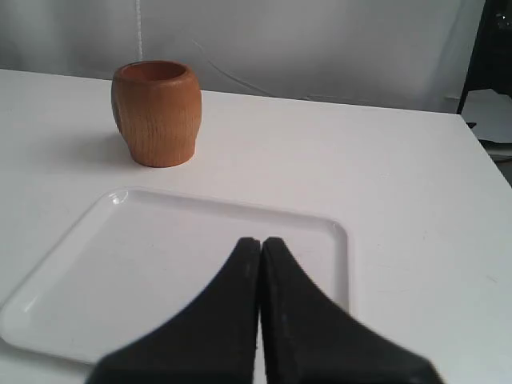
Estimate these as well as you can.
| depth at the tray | 363 millimeters |
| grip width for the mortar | 102 millimeters |
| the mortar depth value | 438 millimeters |
